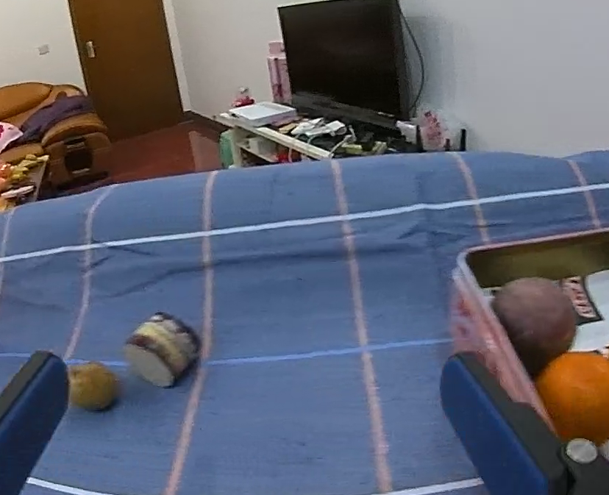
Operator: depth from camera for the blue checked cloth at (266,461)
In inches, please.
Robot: 7 in
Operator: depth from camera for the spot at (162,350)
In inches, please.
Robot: 9 in
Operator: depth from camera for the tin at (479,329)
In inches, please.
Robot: 8 in
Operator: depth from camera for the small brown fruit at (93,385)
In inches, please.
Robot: 8 in
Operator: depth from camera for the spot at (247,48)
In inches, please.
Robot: 106 in
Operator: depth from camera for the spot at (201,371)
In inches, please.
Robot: 9 in
